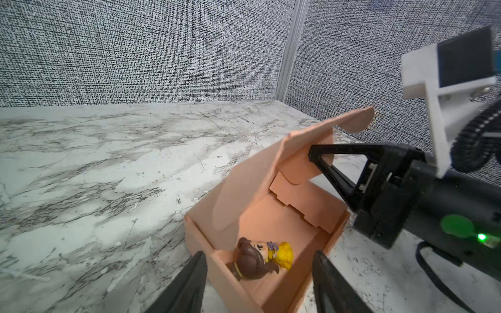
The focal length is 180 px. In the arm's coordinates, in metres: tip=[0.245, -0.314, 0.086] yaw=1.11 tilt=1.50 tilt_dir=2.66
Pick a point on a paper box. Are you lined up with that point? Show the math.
Paper box: at (267, 204)
Spot straight below the gripper: (244, 296)
Gap right in the image ≈ 0.031 m
Gap up in the image ≈ 0.120 m
Image right, in the arm's axes = (cos(yaw), sin(yaw)) = (cos(1.11), sin(1.11)) = (0.445, 0.896)
Image up, in the arm's axes = (-sin(yaw), cos(yaw)) = (-0.896, 0.445)
Move = gap right · image right + gap up · image up = 0.031 · (0.445, 0.896) + 0.120 · (-0.896, 0.445) = (-0.094, 0.081) m
New position = tip + move = (0.245, -0.314) + (-0.094, 0.081) = (0.151, -0.233) m
Distance to move = √((-0.094)² + 0.081²) = 0.124 m
Lined up (within 0.02 m)? 0.124 ≥ 0.02, so no
